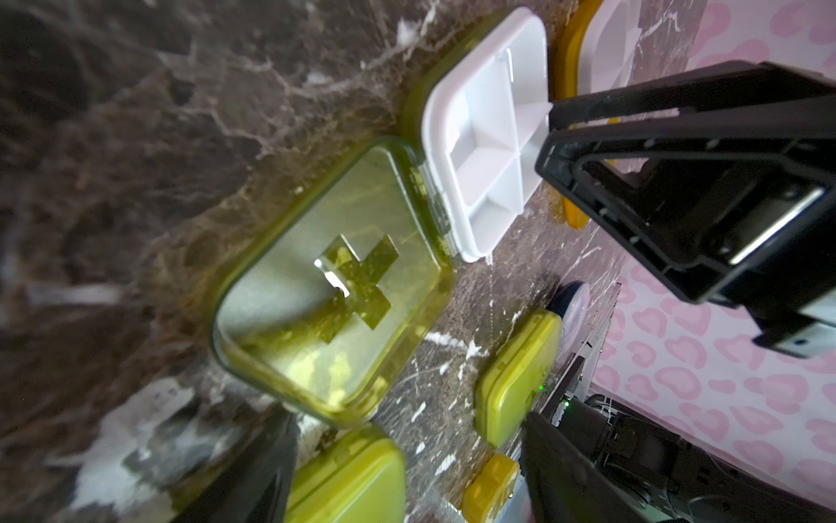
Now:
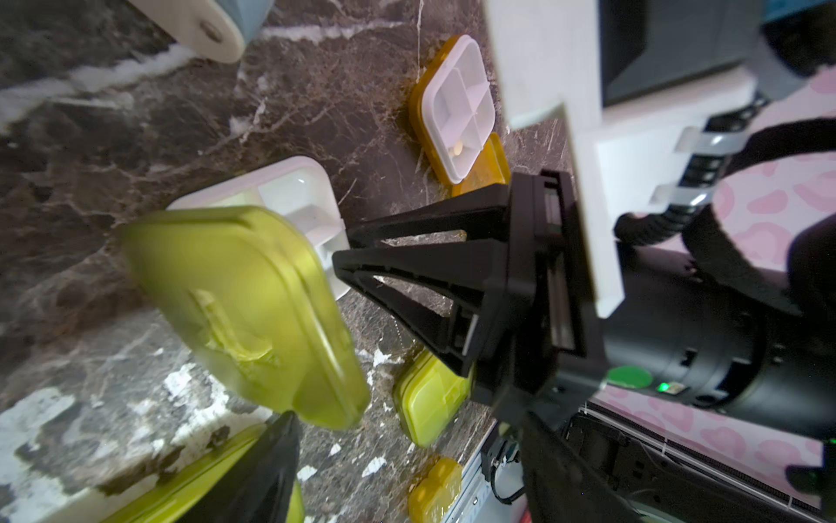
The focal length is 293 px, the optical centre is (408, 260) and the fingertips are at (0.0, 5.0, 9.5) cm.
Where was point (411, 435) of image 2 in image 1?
[482, 432]
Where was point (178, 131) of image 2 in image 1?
[345, 27]
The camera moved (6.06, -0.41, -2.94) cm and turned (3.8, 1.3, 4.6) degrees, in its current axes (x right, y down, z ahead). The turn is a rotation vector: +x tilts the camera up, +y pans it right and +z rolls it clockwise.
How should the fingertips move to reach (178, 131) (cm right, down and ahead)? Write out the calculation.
Same point in image 1: (345, 27)
Lens distortion: small
Corrected for the turn = (345, 27) rotated by (-3.8, -1.3, -4.6) degrees = (324, 62)
Parallax in x = 324 − 178 = 146 px
Pixels from centre = 324 − 408 = -84 px
Depth = (focal length × move right − pixels from centre × move ahead) ÷ parallax = (293 × 6.06 − (-84) × (-2.94)) ÷ 146 = (1775.58 − 246.96) ÷ 146 = 1528.62 ÷ 146 = 10.5 cm
Right of the camera ≈ -8.2 cm
Down from the camera ≈ -4.3 cm
From the fingertips = (right, down, depth) − fingertips = (-8.2, -4.3, 10.5) − (0.0, 5.0, 9.5) = (-8.2, -9.3, 1.0) cm
Between the fingers? no
